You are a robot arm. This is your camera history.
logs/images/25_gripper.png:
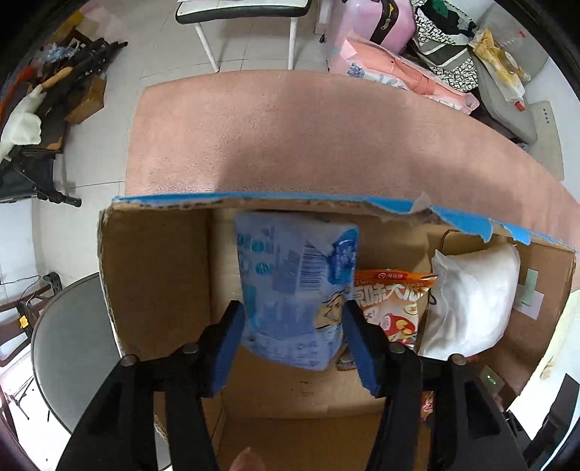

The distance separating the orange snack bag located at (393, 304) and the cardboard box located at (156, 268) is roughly 144 mm.
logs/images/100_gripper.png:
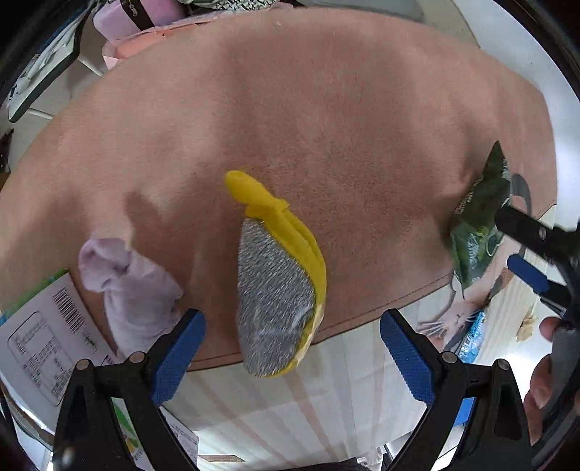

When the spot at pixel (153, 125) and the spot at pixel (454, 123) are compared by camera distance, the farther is the spot at pixel (454, 123).
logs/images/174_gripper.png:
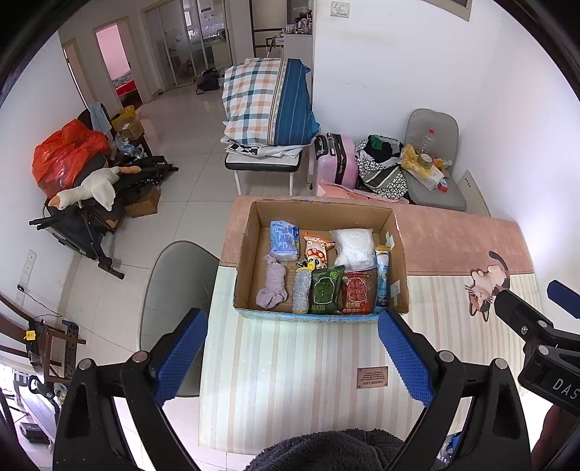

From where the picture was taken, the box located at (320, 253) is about 505 mm away.
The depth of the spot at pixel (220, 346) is 439 mm.
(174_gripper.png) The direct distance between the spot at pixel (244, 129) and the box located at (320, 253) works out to 902 mm.
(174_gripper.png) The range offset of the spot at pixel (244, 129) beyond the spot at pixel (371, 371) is 648 mm.
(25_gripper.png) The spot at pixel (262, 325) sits 131 mm from the camera.
